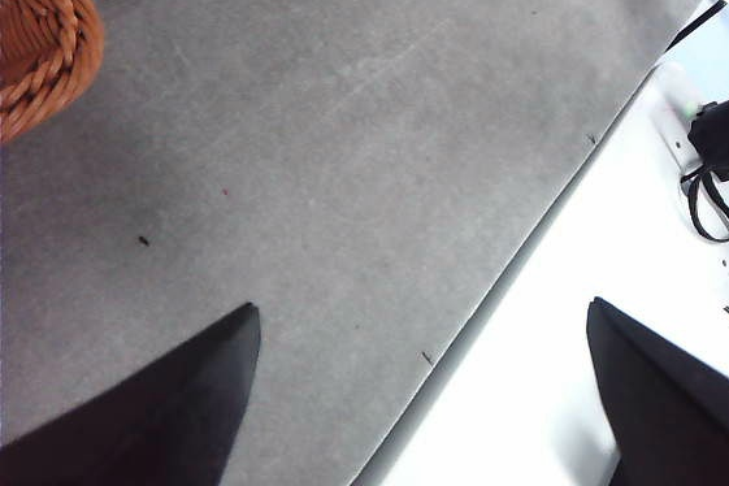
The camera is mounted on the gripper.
Question: How distant is the wicker basket at [50, 24] from the gripper fingertips? Give it in mm.
Answer: About 188 mm straight-line.

